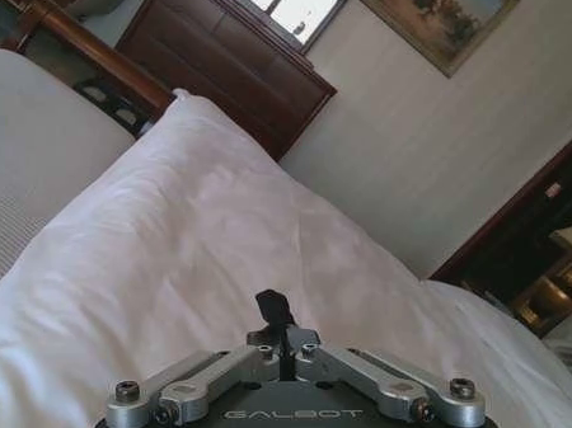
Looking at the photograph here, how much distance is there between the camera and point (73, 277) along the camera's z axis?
0.48 meters

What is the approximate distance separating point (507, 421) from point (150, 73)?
8.296ft

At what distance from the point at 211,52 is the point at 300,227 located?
2035mm

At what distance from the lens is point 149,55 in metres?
2.80

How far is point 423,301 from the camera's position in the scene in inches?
55.44

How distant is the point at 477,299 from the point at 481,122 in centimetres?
205.7

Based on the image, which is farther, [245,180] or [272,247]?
[245,180]

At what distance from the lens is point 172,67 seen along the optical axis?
9.285 feet

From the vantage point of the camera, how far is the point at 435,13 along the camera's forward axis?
3244 millimetres

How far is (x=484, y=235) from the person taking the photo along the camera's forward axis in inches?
144.25

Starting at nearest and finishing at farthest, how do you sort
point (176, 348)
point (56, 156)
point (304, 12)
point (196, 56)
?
1. point (176, 348)
2. point (56, 156)
3. point (196, 56)
4. point (304, 12)

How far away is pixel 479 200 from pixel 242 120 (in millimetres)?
1860

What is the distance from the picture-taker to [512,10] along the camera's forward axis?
3.27m

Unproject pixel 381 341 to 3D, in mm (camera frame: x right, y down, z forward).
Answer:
(167, 223, 886)

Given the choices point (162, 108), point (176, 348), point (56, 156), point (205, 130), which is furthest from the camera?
point (162, 108)

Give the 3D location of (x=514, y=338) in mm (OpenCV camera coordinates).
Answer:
(698, 383, 1574)

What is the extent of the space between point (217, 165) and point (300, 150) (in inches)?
97.43

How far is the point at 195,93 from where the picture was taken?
9.512ft

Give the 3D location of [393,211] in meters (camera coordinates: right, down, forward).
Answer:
(0.773, -0.016, 3.699)

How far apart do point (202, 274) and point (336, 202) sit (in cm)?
306.2

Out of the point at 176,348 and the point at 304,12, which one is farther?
the point at 304,12

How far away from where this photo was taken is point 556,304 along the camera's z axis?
97.49 inches
